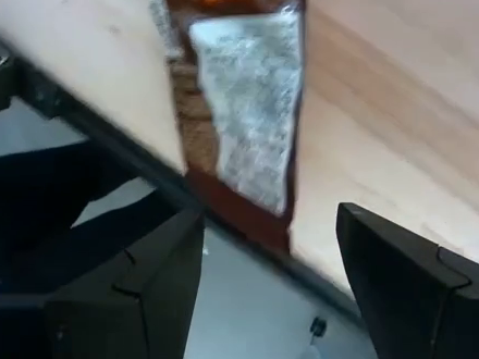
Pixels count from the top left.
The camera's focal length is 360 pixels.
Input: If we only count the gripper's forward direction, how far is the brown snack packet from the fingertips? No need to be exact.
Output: 2 centimeters
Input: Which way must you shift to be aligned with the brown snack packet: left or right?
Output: left
